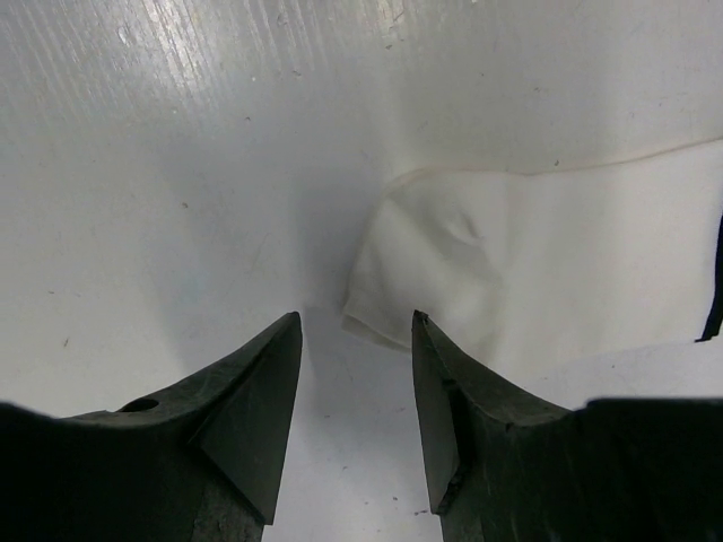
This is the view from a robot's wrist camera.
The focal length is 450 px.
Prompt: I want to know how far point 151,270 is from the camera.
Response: Approx. 150 millimetres

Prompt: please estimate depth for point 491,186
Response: Approx. 148 millimetres

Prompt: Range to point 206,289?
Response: Approx. 154 millimetres

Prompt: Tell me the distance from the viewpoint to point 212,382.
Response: Approx. 89 millimetres

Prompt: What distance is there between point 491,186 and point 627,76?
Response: Approx. 53 millimetres

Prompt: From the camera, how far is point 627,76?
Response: Approx. 138 millimetres

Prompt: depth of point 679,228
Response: Approx. 158 millimetres

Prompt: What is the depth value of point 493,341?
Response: Approx. 172 millimetres

